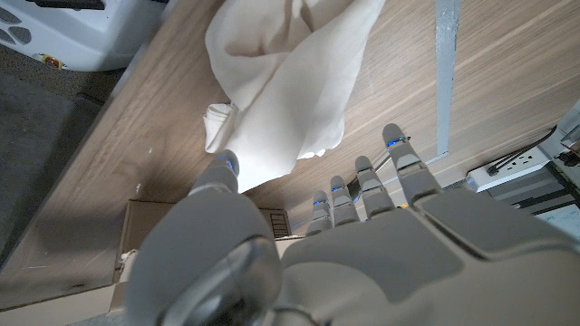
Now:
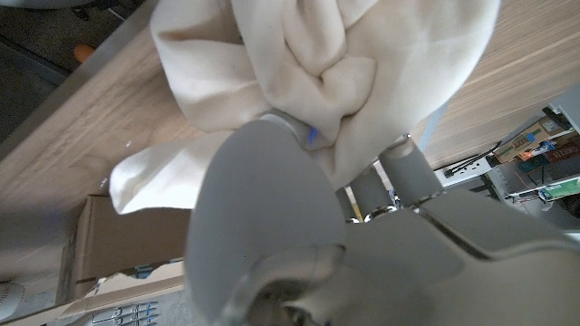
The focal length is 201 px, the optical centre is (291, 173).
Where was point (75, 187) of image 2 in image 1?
[118, 192]
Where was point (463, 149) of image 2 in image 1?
[505, 140]
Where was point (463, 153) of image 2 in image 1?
[507, 144]
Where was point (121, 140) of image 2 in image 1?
[144, 147]
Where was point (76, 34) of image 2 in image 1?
hidden
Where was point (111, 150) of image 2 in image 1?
[139, 157]
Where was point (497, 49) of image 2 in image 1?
[486, 18]
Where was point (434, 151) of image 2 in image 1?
[463, 144]
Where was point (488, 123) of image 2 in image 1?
[521, 105]
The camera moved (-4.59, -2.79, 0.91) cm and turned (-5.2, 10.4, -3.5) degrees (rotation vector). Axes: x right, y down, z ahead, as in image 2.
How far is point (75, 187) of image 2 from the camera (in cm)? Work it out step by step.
Same point in image 1: (118, 192)
Lens distortion: small
With the camera's turn undone = (118, 192) rotated by (5.2, -10.4, 3.5) degrees = (42, 162)
Disparity in x = 42 - 75 = -33 px
Pixels from centre = 42 - 291 = -249 px
Depth = (focal length × move right - pixels from centre × move ahead) / disparity = (201 × (-4.59) - (-249) × 0.91) / (-33) = (-922.59 - (-226.59)) / (-33) = -696 / (-33) = 21.1 cm
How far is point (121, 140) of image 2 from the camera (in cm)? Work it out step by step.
Same point in image 1: (144, 147)
Lens distortion: small
With the camera's turn undone = (144, 147) rotated by (5.2, -10.4, 3.5) degrees = (78, 110)
Disparity in x = 78 - 121 = -43 px
Pixels from centre = 78 - 291 = -213 px
Depth = (focal length × move right - pixels from centre × move ahead) / disparity = (201 × (-4.59) - (-213) × 0.91) / (-43) = (-922.59 - (-193.83)) / (-43) = -728.76 / (-43) = 16.9 cm
